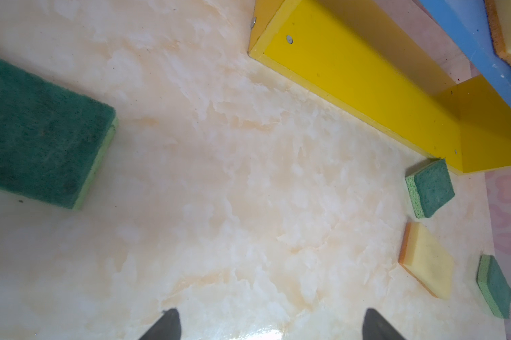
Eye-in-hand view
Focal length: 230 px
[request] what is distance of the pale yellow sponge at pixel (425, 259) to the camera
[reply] 34.3cm.
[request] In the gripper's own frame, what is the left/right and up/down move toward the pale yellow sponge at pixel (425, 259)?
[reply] Right: 23.9cm, down: 15.1cm.
